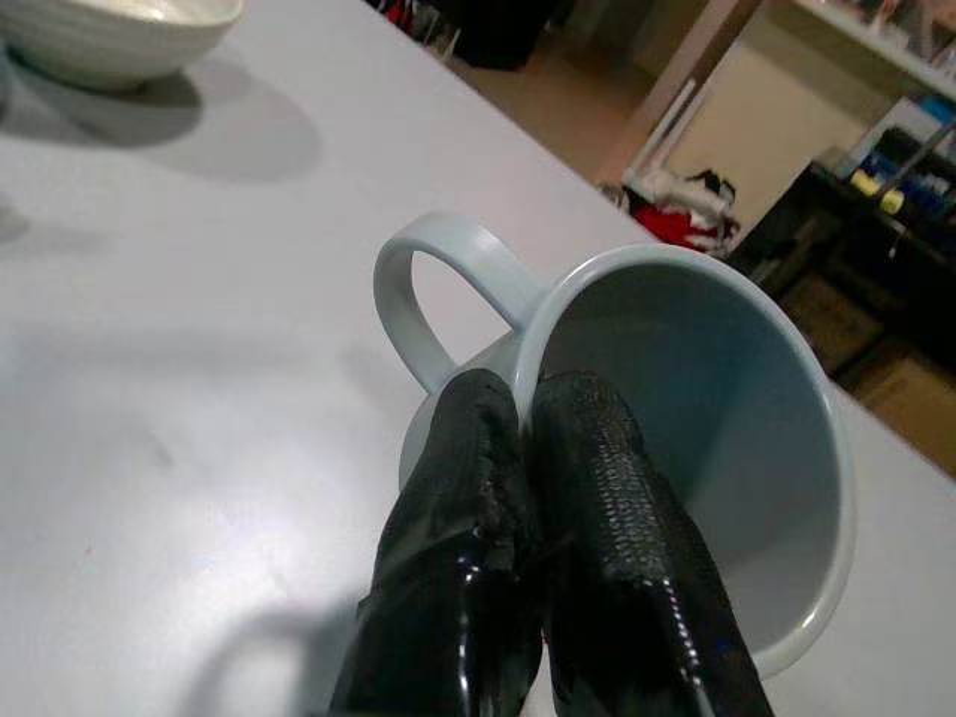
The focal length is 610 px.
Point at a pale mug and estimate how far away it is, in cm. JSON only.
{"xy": [725, 387], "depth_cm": 13.3}
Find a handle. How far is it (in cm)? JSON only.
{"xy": [453, 239], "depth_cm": 11.5}
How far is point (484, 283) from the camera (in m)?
0.113
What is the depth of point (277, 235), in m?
0.296
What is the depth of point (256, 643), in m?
0.167
